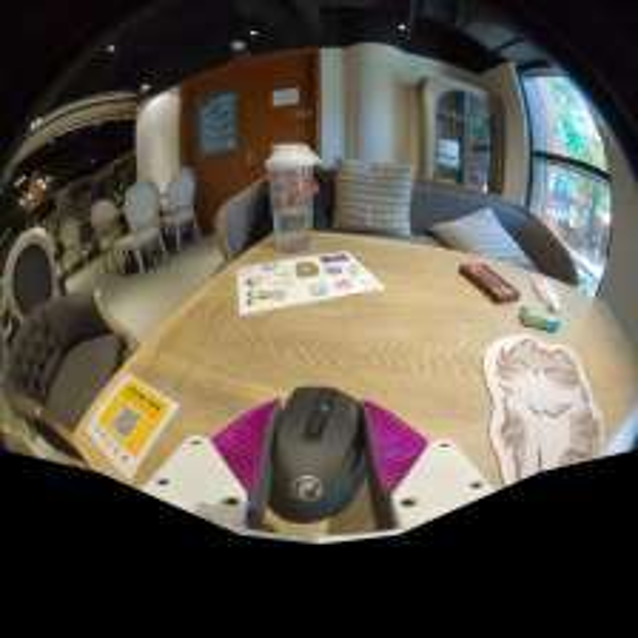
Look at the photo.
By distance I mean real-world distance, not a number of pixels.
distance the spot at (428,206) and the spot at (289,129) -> 2.008 meters
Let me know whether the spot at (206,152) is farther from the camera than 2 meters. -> Yes
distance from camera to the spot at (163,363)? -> 0.252 meters
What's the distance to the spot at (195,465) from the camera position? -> 0.077 meters
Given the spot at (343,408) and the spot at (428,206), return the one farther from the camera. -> The spot at (428,206)
